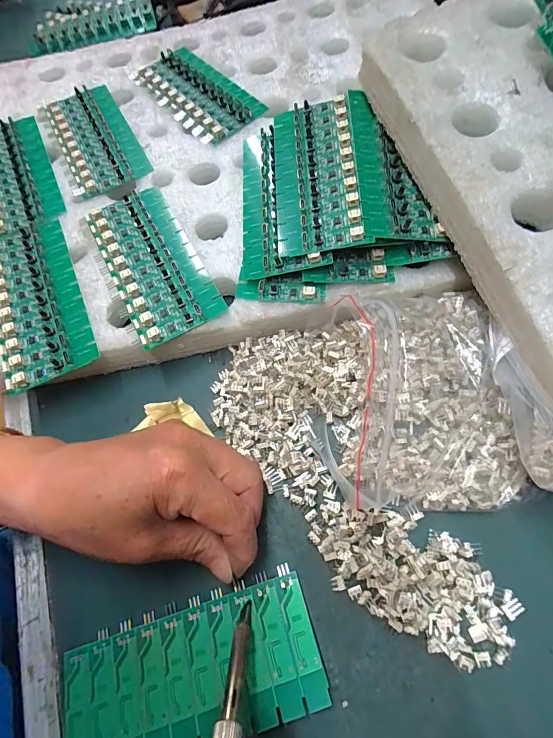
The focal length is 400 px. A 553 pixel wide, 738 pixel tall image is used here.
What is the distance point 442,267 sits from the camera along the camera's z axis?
0.878ft

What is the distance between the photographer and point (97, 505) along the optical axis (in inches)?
7.46

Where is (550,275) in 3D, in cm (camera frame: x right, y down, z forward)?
(14.1, -4.8, 20.1)

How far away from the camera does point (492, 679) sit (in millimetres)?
207

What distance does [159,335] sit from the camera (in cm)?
26.7

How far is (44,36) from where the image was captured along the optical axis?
454 mm

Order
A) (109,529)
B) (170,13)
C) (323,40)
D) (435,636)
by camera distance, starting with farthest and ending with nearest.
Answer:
(170,13) → (323,40) → (435,636) → (109,529)

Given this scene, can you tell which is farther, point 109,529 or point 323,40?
point 323,40

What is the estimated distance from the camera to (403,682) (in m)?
0.211

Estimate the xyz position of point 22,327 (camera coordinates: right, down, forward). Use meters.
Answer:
(-0.180, -0.029, 0.286)

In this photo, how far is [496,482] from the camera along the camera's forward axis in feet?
0.751

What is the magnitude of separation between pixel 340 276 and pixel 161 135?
22.3 centimetres

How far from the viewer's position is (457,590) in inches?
8.59

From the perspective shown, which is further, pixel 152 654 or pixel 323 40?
pixel 323 40

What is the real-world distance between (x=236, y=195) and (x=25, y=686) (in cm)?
34.5

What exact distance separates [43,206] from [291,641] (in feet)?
1.197

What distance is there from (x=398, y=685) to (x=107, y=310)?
0.956 feet

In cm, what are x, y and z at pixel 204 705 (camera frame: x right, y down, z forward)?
(-3.7, 17.6, 20.9)

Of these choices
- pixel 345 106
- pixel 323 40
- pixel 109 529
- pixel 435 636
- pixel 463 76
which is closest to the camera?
pixel 109 529

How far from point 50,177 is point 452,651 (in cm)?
44.6

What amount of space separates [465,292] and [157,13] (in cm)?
51.9

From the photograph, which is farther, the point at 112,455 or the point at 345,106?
the point at 345,106

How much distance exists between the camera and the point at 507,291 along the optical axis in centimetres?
21.2
